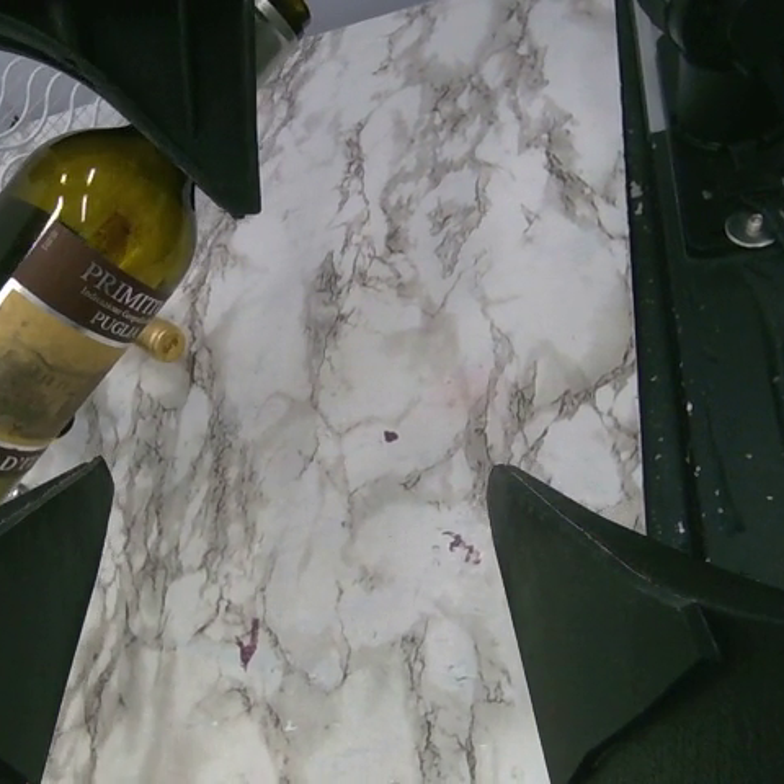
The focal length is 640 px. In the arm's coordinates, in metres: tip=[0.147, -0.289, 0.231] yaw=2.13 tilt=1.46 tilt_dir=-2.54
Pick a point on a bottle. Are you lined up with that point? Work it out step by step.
Bottle: pixel (80, 249)
Spot straight below the gripper: (491, 655)
Gap right in the picture ≈ -0.086 m
Gap up in the picture ≈ 0.106 m
Picture right, in the arm's axes = (cos(yaw), sin(yaw)) = (cos(2.13), sin(2.13)) = (-0.531, 0.848)
Picture up, in the arm's axes = (-sin(yaw), cos(yaw)) = (-0.848, -0.531)
Move = gap right * picture right + gap up * picture up = -0.086 * (-0.531, 0.848) + 0.106 * (-0.848, -0.531) = (-0.044, -0.129) m
Goal = tip + move = (0.147, -0.289) + (-0.044, -0.129) = (0.103, -0.418) m
Distance to move = sqrt((-0.044)^2 + (-0.129)^2) = 0.136 m
Lined up (within 0.02 m)? 0.136 >= 0.02, so no
